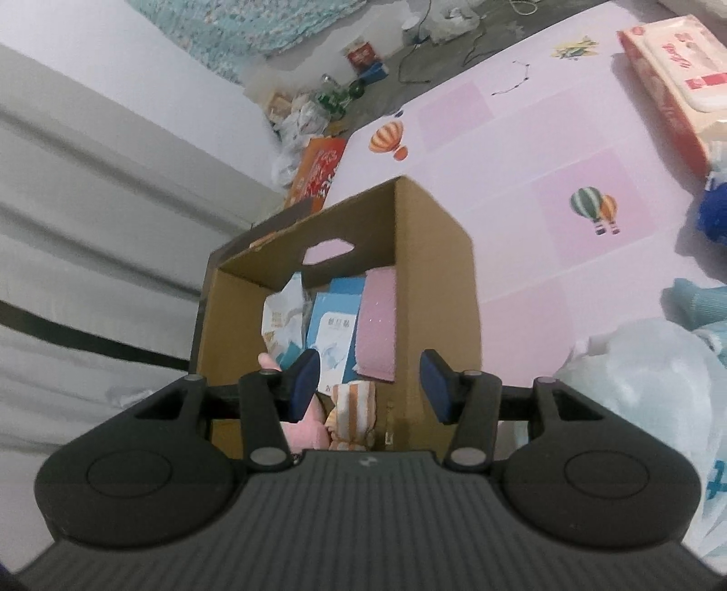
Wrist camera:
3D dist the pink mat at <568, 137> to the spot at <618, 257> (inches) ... 4.9
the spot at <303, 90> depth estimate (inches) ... 61.5
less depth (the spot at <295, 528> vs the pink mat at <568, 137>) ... spot at <295, 528>
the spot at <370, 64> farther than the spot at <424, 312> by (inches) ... 47.3
